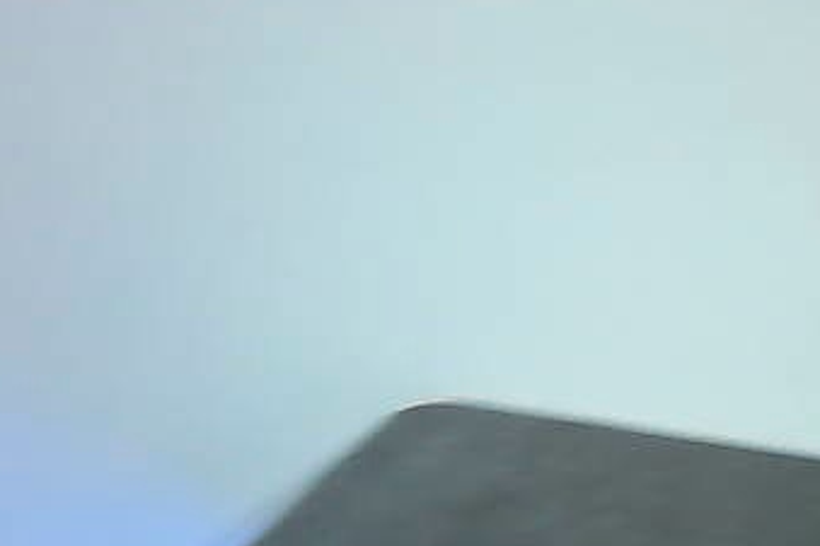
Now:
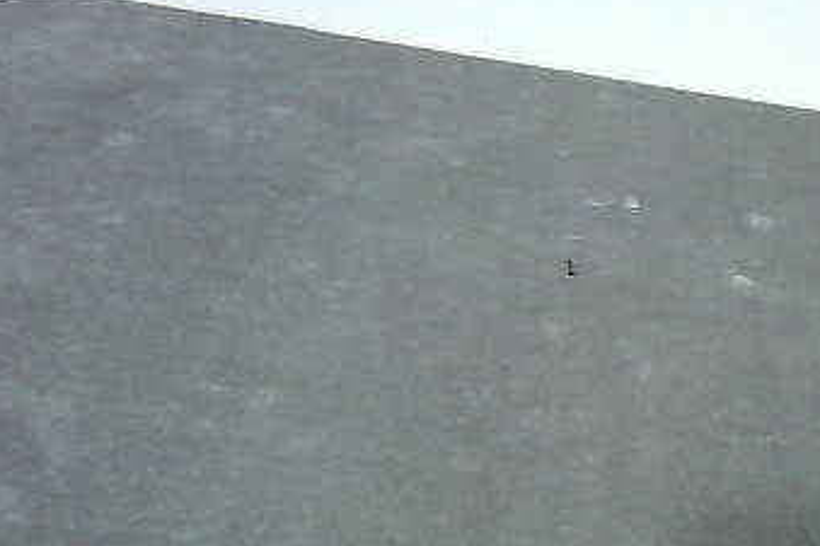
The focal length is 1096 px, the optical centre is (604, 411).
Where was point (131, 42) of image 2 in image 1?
[493, 452]
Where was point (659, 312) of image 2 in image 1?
out of view
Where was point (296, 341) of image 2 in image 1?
out of view
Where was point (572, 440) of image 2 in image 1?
out of view
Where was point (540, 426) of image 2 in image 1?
out of view
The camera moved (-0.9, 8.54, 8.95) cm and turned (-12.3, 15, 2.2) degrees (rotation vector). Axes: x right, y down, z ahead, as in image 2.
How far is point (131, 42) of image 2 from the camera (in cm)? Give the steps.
Match in image 1: (493, 452)
Lens distortion: small
With the camera's turn undone = (493, 452) rotated by (12.3, -15, -2.2) degrees = (180, 219)
Disparity in y = 219 − 42 = 177 px
Pixels from centre = 219 − 411 = -192 px
Depth = (focal length × move down − pixels from centre × move ahead) / disparity = (1096 × 8.54 − (-192) × 8.95) / 177 = (9359.84 − (-1718.4)) / 177 = 11078.24 / 177 = 62.6 cm
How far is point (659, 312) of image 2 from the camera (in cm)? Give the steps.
Match in image 1: out of view, so can't triangulate
Estimated depth ≈ 46.1 cm
